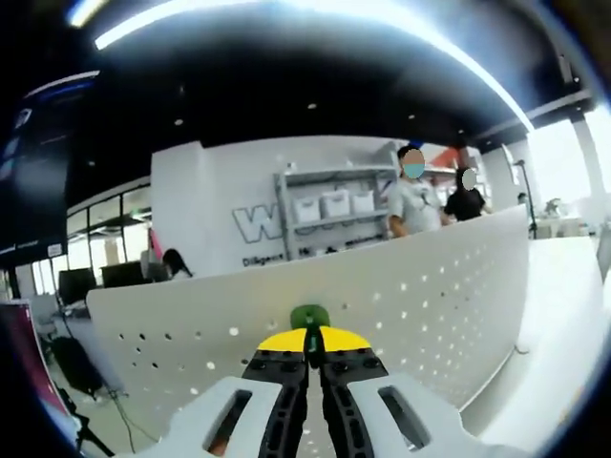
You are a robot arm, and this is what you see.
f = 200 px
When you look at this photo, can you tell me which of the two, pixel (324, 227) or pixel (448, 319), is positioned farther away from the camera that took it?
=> Looks like pixel (324, 227).
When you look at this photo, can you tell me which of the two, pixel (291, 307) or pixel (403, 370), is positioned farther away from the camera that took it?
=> Looks like pixel (403, 370).
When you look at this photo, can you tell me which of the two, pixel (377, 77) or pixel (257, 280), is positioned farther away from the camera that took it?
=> Looks like pixel (377, 77).
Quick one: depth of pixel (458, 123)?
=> I'd estimate 253.5 centimeters.
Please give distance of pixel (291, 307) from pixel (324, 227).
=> Around 234.1 centimeters.
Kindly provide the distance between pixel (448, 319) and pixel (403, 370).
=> Estimated: 7.1 centimeters.
